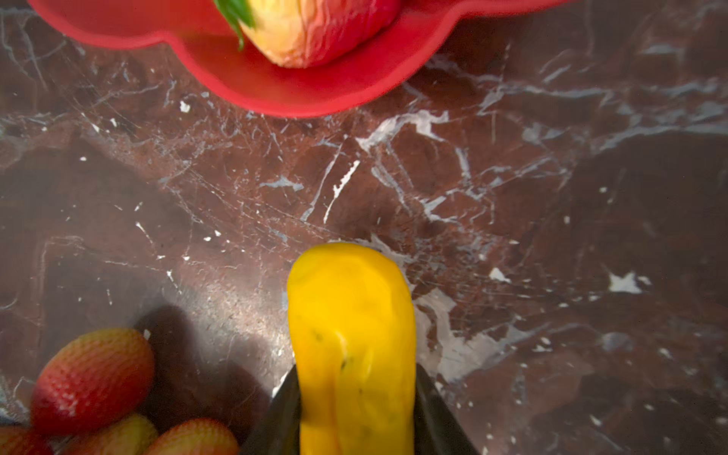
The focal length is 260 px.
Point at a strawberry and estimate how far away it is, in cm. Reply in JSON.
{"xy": [94, 381], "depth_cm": 10.3}
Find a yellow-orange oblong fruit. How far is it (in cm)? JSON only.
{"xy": [350, 300], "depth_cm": 7.5}
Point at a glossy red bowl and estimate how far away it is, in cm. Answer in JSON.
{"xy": [120, 24], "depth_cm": 8.6}
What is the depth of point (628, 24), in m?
0.110
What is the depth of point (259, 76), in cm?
8.8
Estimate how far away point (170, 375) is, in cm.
13.1
